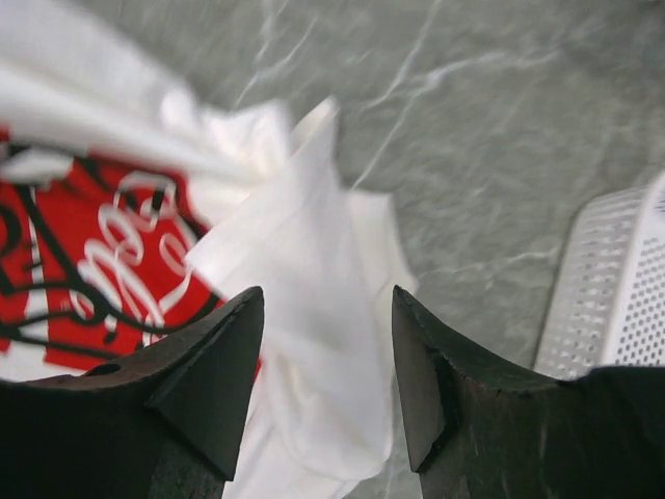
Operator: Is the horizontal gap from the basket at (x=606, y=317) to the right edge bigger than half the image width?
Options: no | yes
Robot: no
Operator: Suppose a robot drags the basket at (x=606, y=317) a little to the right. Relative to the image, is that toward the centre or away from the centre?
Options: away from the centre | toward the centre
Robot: away from the centre
